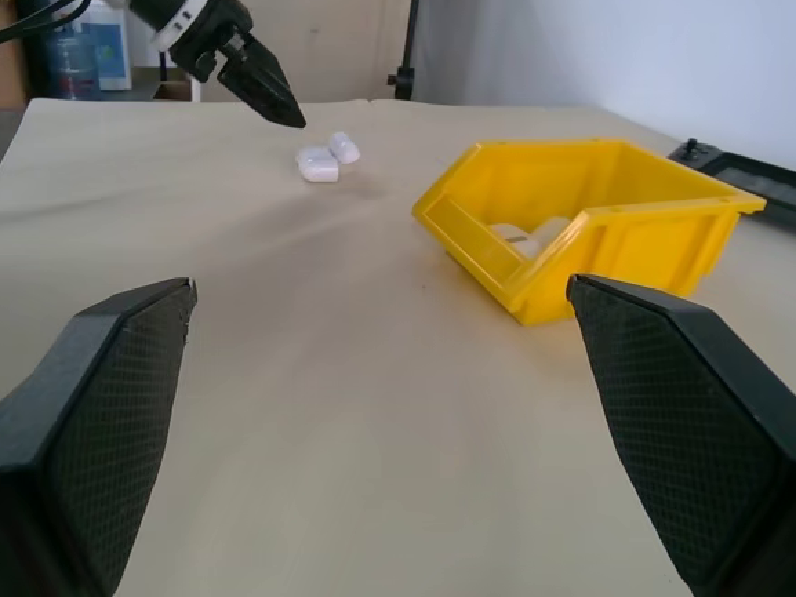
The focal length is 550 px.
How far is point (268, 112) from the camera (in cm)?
42.9
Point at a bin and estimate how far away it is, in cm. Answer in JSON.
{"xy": [655, 221], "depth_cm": 31.4}
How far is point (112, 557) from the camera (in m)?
0.066
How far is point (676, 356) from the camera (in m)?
0.071
